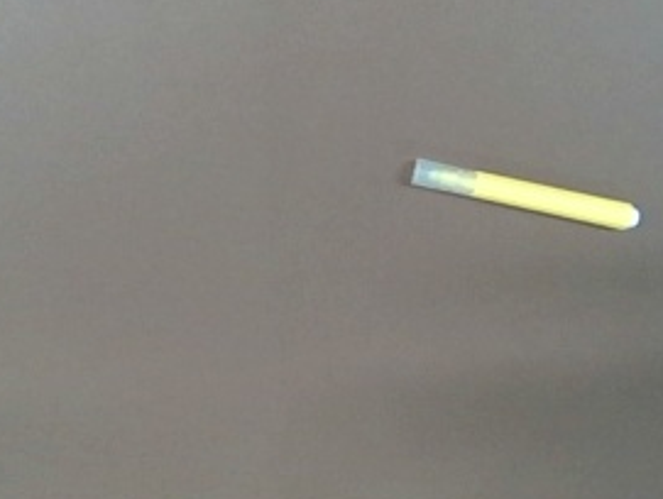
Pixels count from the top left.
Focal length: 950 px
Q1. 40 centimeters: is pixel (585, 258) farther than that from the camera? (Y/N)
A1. Y

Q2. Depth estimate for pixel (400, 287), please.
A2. about 57.5 centimeters

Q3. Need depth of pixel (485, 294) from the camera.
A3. about 57.9 centimeters

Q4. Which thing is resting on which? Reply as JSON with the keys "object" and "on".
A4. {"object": "yellow pen", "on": "plain grey-brown surface"}

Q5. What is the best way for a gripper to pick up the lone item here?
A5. Grip gently across its middle

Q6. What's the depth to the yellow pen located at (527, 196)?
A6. about 56.4 centimeters

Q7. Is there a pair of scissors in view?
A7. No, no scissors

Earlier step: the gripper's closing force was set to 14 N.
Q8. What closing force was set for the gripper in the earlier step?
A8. The gripper's closing force was set to 14 N.

